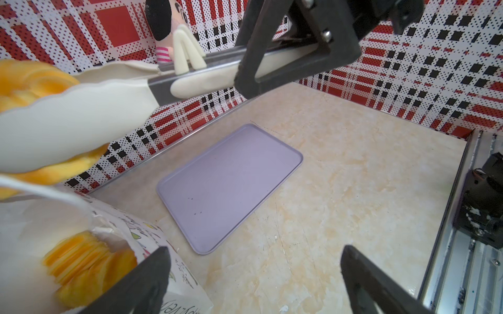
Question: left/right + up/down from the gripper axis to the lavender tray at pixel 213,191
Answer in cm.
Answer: 11.0 left, then 21.5 down

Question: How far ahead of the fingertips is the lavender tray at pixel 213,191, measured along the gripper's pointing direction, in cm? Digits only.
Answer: 32.9

